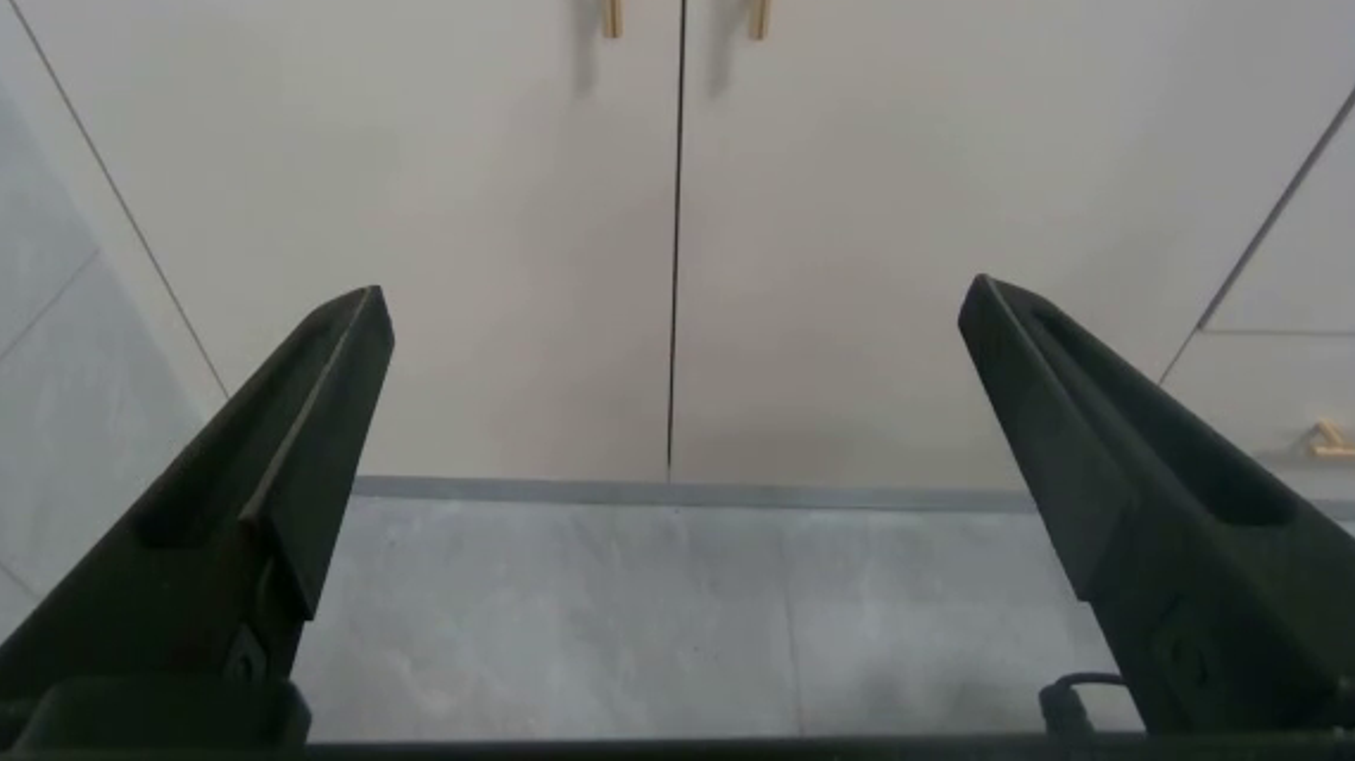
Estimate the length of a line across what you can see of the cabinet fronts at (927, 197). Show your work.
Real size ≈ 37.7 cm
Edges: (685, 197), (1277, 197)
Size in pixels = 1277 - 685 = 592 px
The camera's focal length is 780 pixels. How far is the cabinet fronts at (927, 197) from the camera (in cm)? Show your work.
Distance = focal length · real size / size in pixels = 780 · 37.7 / 592 = 49.7 cm
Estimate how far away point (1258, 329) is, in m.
0.567
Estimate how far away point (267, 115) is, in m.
0.486
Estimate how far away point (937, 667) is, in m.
0.714
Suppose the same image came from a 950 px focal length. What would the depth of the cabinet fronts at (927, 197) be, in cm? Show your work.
Distance = focal length · real size / size in pixels = 950 · 37.7 / 592 = 60.5 cm
